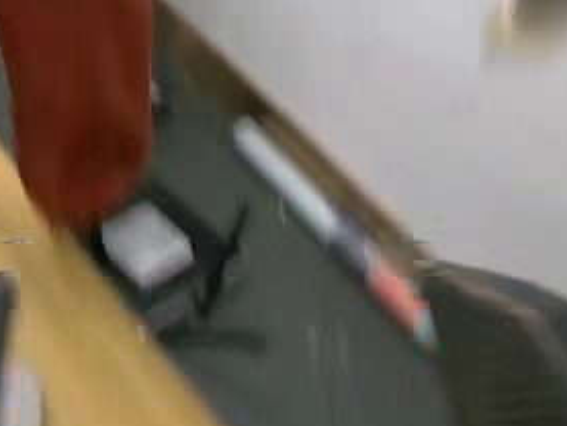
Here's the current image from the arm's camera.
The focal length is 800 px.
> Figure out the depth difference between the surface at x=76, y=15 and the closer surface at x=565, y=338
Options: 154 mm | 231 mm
231 mm
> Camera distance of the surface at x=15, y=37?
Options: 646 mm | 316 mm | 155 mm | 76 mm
316 mm
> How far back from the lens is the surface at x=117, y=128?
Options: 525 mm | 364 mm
364 mm
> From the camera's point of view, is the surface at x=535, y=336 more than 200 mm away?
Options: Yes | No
No
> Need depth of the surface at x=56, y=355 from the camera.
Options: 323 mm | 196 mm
323 mm
